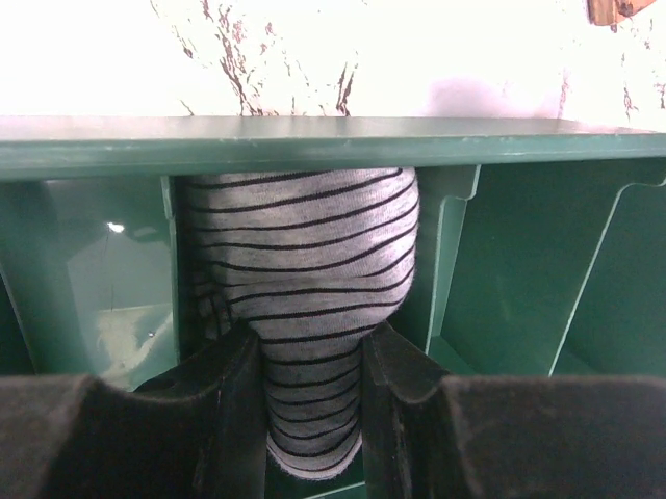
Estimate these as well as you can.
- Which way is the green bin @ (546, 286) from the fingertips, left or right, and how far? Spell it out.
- Right by eight centimetres
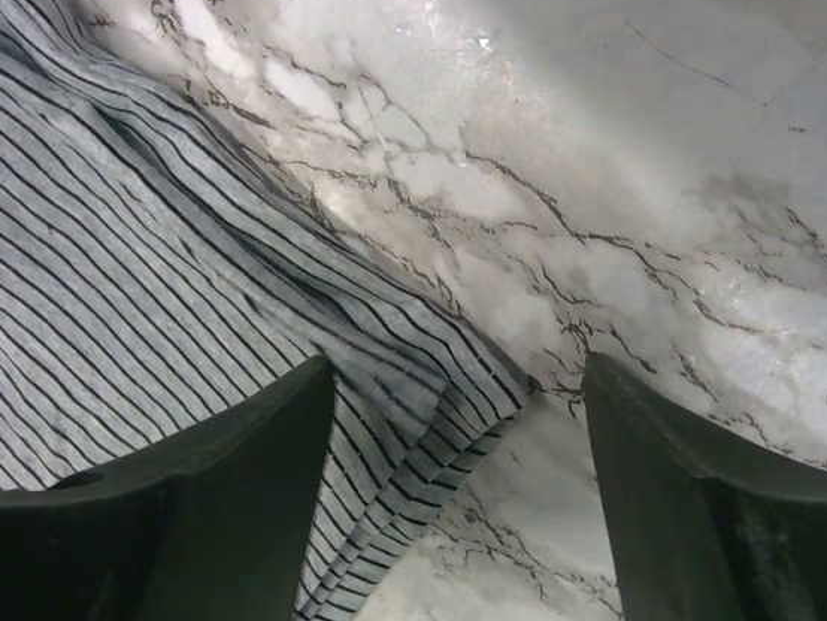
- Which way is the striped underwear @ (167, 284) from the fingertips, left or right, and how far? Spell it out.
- Left by eight centimetres
